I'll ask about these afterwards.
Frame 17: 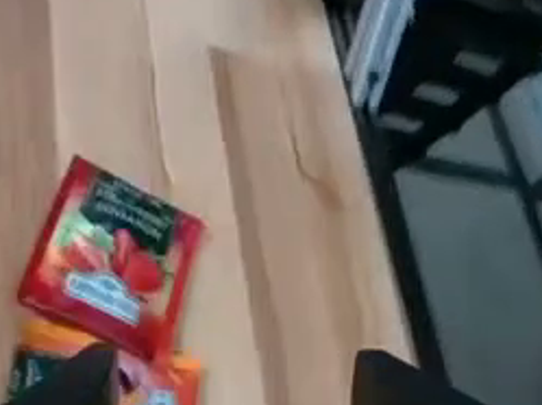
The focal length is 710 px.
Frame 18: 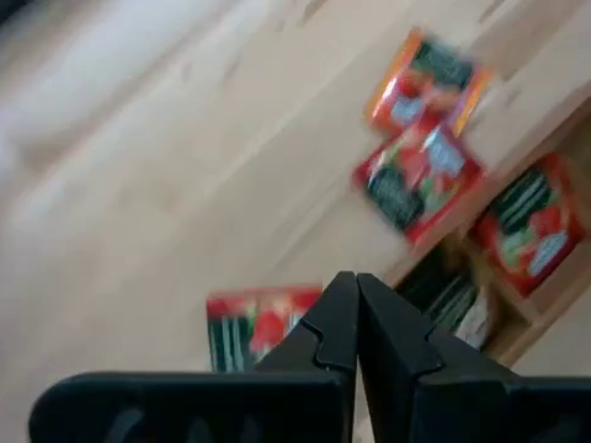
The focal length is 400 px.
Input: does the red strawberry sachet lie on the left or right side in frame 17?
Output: left
